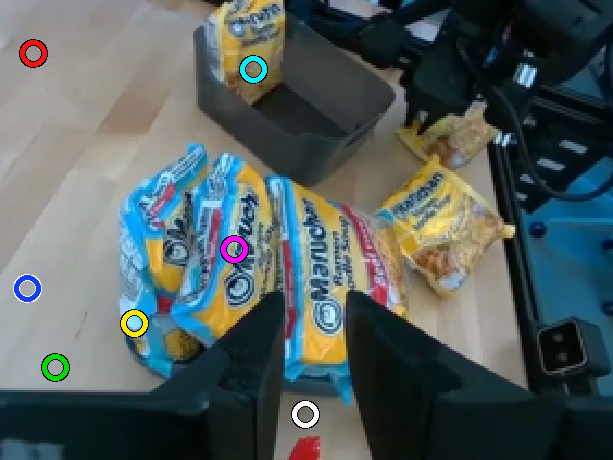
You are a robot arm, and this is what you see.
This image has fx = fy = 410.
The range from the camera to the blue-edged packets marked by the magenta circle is twenty-two centimetres.
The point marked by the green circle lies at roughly twenty-eight centimetres from the camera.
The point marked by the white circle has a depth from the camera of thirty-two centimetres.
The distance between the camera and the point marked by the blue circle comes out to thirty-one centimetres.
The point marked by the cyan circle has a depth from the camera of forty-six centimetres.
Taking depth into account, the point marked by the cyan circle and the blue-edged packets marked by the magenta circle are thirty centimetres apart.
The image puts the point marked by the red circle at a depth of forty-five centimetres.
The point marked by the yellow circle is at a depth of twenty-three centimetres.
